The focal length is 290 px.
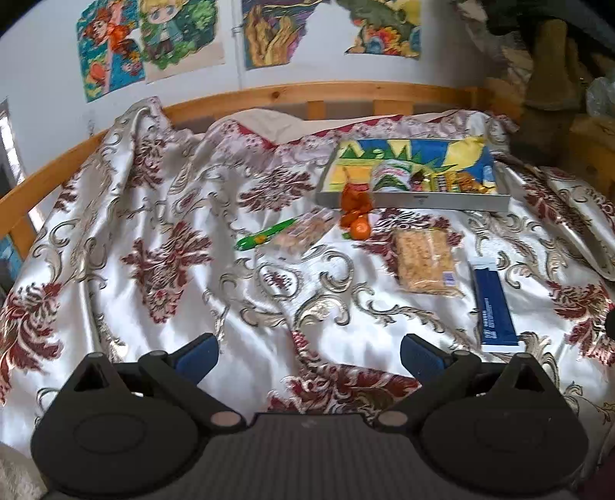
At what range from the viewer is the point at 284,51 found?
2.090 feet

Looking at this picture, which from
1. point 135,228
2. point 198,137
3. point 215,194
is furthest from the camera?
point 198,137

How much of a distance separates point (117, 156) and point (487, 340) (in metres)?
0.628

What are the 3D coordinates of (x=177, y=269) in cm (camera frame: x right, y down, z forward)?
(-17.3, 0.3, 34.3)

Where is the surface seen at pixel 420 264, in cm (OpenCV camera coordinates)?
(14.1, -0.3, 34.7)

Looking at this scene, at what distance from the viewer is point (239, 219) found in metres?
0.498

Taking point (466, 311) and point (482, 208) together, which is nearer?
point (466, 311)

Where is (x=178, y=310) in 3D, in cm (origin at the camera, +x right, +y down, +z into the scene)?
(-15.4, 5.1, 30.7)

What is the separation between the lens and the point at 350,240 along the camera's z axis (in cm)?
42.6

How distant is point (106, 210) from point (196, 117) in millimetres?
498

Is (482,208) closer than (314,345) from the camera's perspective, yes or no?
No

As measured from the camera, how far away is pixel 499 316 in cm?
27.1

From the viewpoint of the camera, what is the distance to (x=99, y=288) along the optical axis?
0.265m

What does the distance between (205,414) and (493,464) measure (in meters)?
0.067

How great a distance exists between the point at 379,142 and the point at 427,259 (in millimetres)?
408

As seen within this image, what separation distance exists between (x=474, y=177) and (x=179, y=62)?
83.4 centimetres

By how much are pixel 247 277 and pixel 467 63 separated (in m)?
0.939

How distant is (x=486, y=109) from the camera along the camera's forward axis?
0.665 metres

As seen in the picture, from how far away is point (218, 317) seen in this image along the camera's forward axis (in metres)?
0.281

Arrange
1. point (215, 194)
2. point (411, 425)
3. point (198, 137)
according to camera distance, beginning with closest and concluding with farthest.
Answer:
point (411, 425), point (215, 194), point (198, 137)

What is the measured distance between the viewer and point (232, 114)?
65.7 centimetres

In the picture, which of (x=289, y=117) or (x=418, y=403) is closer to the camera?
(x=418, y=403)

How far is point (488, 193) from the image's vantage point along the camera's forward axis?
43.2cm
